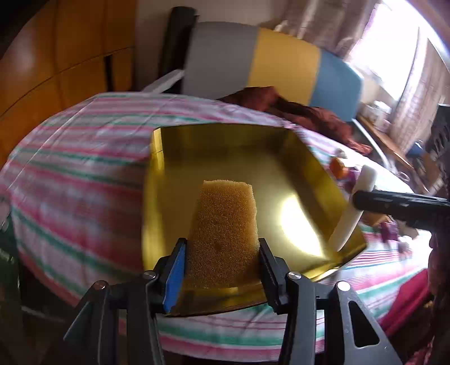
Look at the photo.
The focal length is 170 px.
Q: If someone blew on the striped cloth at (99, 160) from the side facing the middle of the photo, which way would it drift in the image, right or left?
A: Left
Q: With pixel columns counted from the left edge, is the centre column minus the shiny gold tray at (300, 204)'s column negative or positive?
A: Negative
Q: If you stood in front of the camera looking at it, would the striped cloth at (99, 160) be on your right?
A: Yes
